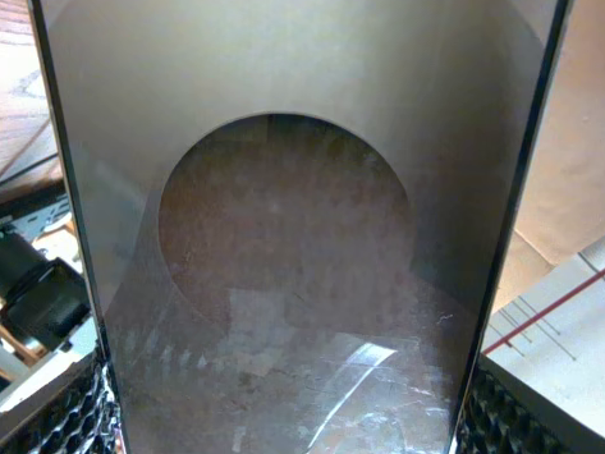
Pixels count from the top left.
Camera-to-point at x=434, y=275 range? Roughly is fine.
Answer: 78 millimeters from the camera.
Determine the distance from the point at x=452, y=371 to the point at x=17, y=131. Roughly is fine.
Answer: Around 464 millimeters.
Estimate depth: the point at x=589, y=306. Roughly is fine.
Answer: 2878 millimeters, roughly.
For the log: distance between the point at x=155, y=377 and the point at x=537, y=152? Roughly is fine.
Answer: Around 889 millimeters, point to point.
Of the point at x=155, y=377 and the point at x=537, y=152, is the latter farther from the camera?
Answer: Yes.
I'd like the distance from the camera to the point at x=17, y=131. Roughly is fine.
Answer: Looks like 404 millimeters.
Of the point at x=452, y=371 and the point at x=44, y=138, which is a longer way from the camera?
Answer: That's the point at x=44, y=138.
